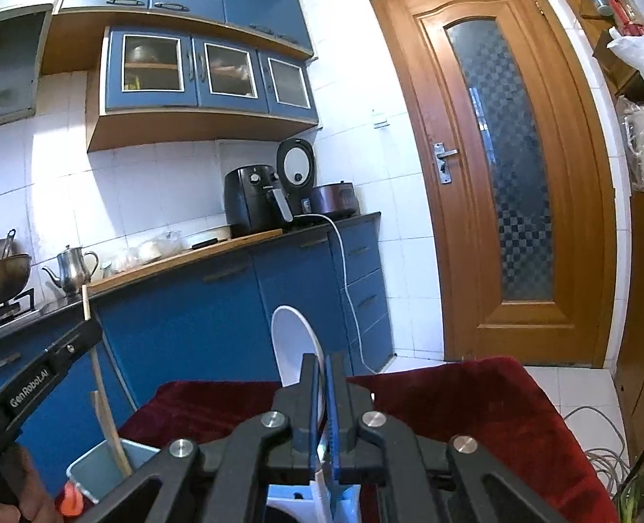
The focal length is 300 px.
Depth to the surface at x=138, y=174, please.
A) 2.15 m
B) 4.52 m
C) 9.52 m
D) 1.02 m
D) 1.02 m
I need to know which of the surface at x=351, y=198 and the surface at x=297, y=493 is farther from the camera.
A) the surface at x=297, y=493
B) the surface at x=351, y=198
B) the surface at x=351, y=198
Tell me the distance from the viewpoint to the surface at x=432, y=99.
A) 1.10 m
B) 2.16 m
A) 1.10 m
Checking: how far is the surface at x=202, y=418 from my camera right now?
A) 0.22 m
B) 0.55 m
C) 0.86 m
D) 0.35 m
D) 0.35 m
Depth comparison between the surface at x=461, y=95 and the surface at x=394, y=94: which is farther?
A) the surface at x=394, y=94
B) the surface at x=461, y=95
A) the surface at x=394, y=94
